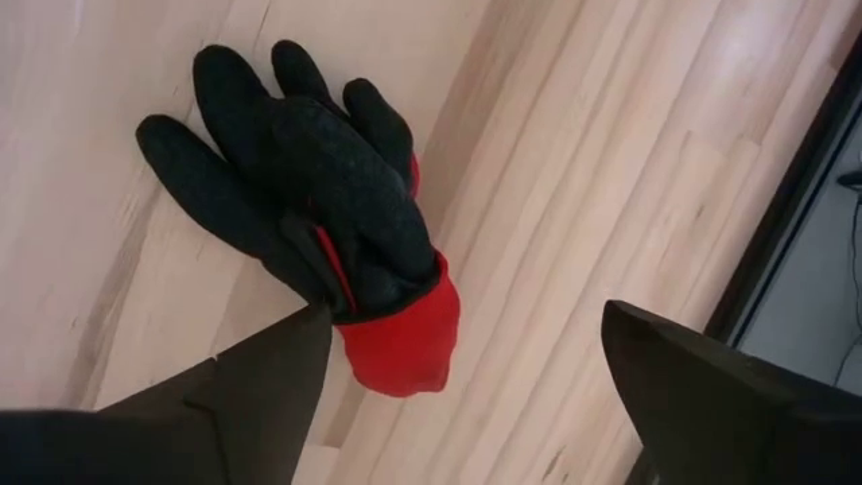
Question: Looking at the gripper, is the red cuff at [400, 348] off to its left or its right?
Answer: Left

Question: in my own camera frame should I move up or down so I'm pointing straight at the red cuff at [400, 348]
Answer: Down

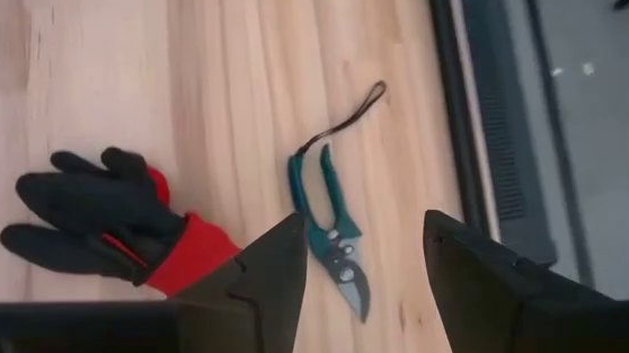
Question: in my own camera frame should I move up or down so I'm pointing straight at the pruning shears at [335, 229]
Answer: Down

